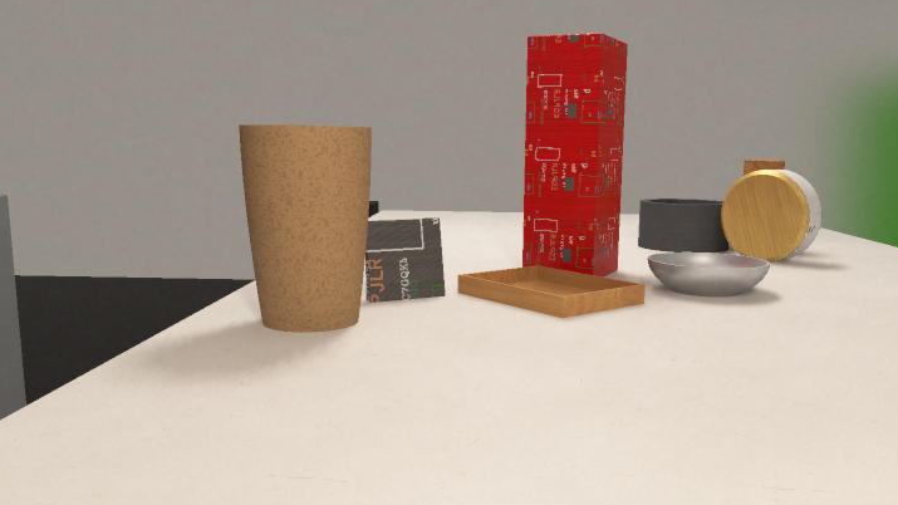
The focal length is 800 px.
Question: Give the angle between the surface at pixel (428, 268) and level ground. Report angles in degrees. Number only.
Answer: 80

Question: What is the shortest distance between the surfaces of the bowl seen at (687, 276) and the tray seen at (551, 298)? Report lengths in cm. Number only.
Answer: 3.4

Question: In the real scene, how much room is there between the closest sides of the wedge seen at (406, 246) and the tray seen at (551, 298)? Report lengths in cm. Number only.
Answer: 1.3

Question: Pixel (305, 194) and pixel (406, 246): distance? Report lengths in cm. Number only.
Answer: 12.7

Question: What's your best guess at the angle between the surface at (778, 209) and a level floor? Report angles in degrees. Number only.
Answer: 90

